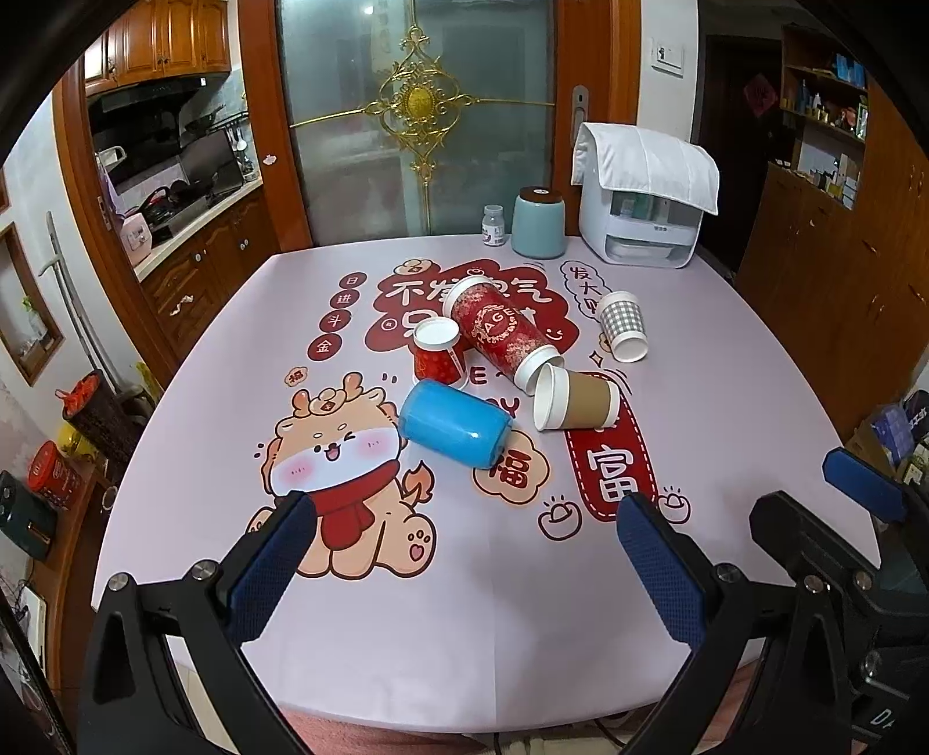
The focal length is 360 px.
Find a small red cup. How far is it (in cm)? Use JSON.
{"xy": [437, 352], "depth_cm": 40.1}
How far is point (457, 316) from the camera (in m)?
0.469
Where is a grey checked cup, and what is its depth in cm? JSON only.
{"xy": [623, 326], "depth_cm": 45.0}
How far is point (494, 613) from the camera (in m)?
0.270
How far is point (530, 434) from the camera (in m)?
0.402
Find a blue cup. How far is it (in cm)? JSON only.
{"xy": [453, 424], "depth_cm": 34.7}
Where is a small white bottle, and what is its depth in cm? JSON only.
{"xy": [494, 227], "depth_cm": 70.6}
